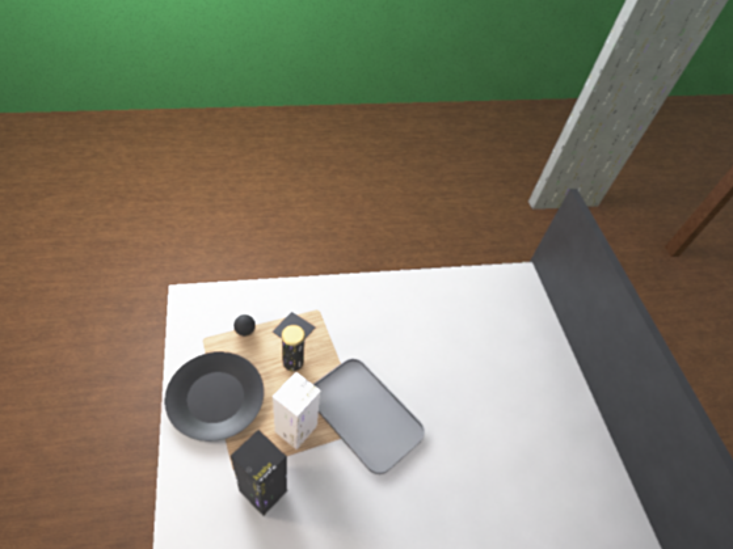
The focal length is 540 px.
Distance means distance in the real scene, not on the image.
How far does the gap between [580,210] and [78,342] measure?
6.639 ft

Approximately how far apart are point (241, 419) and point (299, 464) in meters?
0.165

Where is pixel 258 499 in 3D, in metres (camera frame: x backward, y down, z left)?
(-1.017, 0.432, 0.206)

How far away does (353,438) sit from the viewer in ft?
4.006

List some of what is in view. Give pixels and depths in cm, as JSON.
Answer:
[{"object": "plate", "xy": [214, 396], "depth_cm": 124.3}, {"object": "can", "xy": [293, 347], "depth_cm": 121.6}, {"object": "box", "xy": [260, 472], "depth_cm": 94.5}, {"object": "tray", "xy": [367, 416], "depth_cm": 125.9}]

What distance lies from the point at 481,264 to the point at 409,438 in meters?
1.683

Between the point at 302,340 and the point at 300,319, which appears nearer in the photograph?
the point at 302,340

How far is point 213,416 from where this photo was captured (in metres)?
1.214

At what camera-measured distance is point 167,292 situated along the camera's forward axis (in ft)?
8.071

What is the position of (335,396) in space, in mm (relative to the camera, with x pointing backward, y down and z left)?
(-1280, 292, 76)

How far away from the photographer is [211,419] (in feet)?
3.962

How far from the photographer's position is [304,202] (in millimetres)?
2921

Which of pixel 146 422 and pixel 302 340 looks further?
pixel 146 422

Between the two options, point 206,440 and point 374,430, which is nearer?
point 206,440

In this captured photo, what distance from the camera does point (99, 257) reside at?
8.332 feet

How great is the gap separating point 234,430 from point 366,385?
328mm

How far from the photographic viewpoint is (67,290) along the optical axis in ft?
7.897

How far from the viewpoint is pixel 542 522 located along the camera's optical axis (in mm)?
1159
